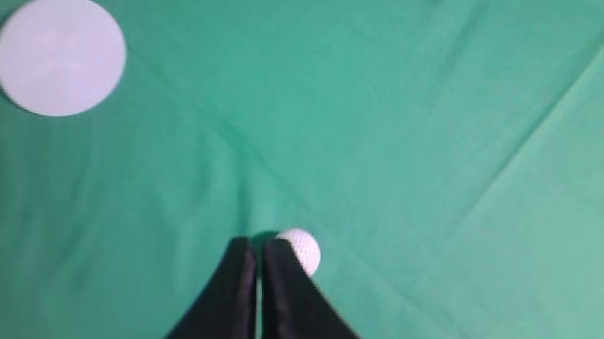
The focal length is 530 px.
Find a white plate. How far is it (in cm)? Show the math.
Pixel: (61, 54)
Endpoints: (14, 101), (105, 10)
Apparent size = √((105 − 14)² + (101 − 10)²) = 129 px
Real size ≈ 12.5 cm
Depth = focal length × real size / apparent size = 530 × 12.5 / 129 = 51.4 cm
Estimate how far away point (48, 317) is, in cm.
44.6
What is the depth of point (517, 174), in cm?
45.7
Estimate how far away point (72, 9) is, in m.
0.541
